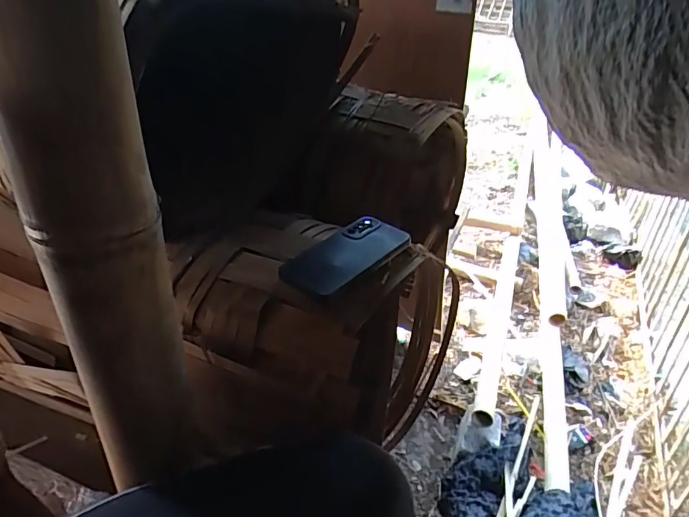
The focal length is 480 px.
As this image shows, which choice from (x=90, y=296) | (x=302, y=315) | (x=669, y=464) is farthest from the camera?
(x=669, y=464)

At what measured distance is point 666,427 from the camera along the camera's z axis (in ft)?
5.094

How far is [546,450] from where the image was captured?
1463 millimetres

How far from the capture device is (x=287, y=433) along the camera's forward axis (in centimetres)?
48.1

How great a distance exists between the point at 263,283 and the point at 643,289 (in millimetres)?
2392

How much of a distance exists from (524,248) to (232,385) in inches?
95.68

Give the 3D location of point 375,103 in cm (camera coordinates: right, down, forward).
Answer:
(5.7, -28.2, 86.6)

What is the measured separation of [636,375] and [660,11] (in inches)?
60.69

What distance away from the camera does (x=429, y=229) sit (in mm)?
1309

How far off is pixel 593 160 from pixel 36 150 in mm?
1173

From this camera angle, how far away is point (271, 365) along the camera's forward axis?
500mm

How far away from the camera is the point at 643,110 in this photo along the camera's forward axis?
866 millimetres

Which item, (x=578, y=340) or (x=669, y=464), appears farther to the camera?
(x=578, y=340)

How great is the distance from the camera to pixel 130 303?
336 millimetres

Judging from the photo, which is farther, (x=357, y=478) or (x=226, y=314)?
(x=226, y=314)

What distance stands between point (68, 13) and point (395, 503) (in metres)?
0.437

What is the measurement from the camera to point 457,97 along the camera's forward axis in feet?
4.983

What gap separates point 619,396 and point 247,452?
5.545 feet

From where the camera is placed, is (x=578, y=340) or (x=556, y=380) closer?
(x=556, y=380)

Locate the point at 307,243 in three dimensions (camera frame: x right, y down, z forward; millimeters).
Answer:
(-47, -19, 601)

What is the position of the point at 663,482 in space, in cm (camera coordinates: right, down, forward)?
(92.4, 64.9, 138.3)

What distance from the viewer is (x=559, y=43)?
109.3 cm

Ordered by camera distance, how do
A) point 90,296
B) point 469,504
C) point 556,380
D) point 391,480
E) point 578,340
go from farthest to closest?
point 578,340 → point 556,380 → point 469,504 → point 391,480 → point 90,296
